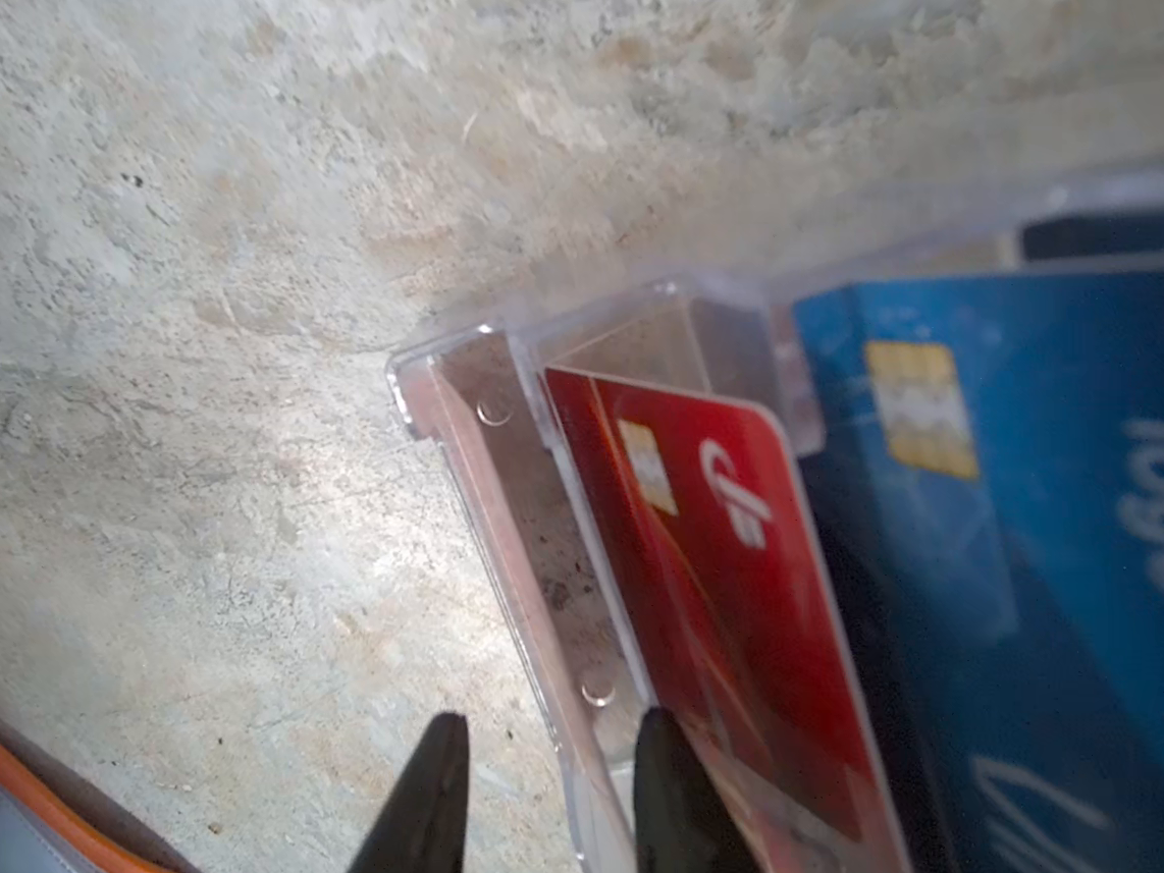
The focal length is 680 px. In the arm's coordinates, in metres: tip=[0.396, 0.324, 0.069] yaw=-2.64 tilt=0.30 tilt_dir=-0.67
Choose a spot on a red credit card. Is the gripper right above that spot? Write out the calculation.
Red credit card: at (685, 464)
Going straight down, the gripper lands at: (559, 572)
Error right in the image ≈ 0.018 m
Error up in the image ≈ 0.044 m
Image right, in the arm's axes = (cos(yaw), sin(yaw)) = (cos(-2.64), sin(-2.64)) = (-0.877, -0.481)
Image up, in the arm's axes = (-sin(yaw), cos(yaw)) = (0.481, -0.877)
Move = error right × image right + error up × image up = 0.018 × (-0.877, -0.481) + 0.044 × (0.481, -0.877) = (0.005, -0.047) m
Target = tip + move = (0.396, 0.324) + (0.005, -0.047) = (0.401, 0.277) m
Length of the move = √(0.005² + (-0.047)²) = 0.047 m
Lined up (within 0.02 m)? 0.047 ≥ 0.02, so no
